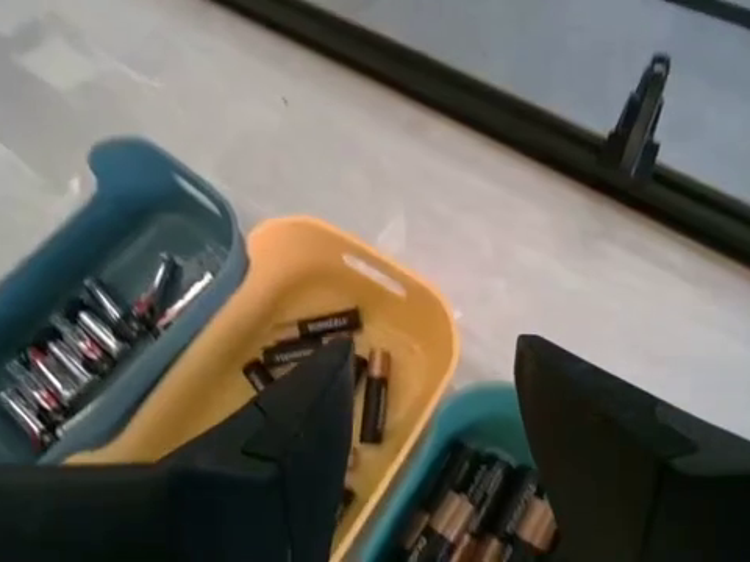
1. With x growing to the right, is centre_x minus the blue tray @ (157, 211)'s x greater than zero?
Yes
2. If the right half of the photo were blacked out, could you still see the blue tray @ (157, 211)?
Yes
